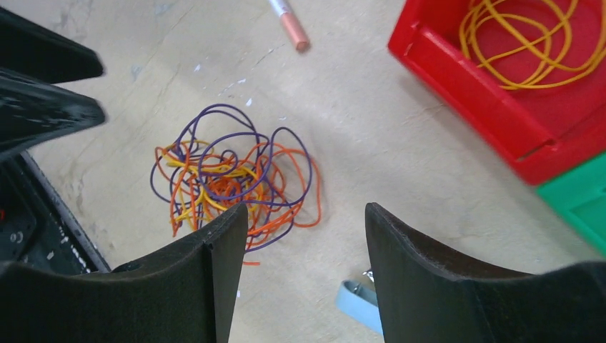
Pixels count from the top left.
Of pixel x=562, y=130 and pixel x=122, y=232, the one farther from the camera is pixel x=122, y=232.
The real-world distance between pixel x=510, y=255 and pixel x=243, y=326 is approximately 209 mm.
The picture puts pixel x=510, y=255 at a depth of 193 mm.
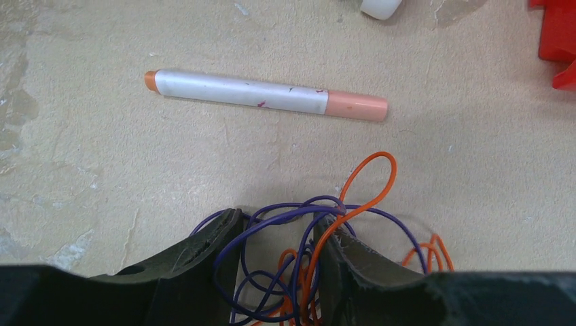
The real-world distance between pixel x=419, y=152 and pixel x=199, y=272 is approximately 126 mm.
The picture puts pixel x=169, y=98 at a depth of 155 mm.
